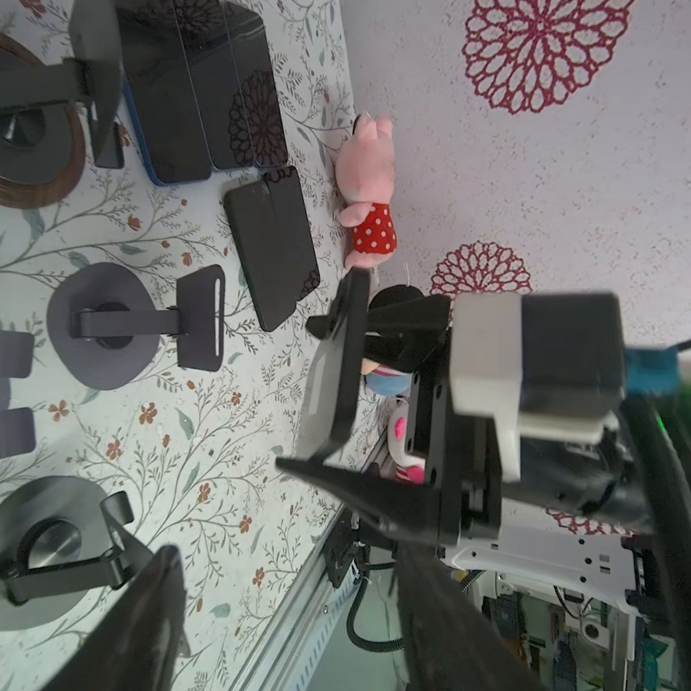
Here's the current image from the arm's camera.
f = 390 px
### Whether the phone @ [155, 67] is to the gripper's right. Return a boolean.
false

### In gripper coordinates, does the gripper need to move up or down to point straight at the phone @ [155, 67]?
up

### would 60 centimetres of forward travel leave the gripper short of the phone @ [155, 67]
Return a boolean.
false

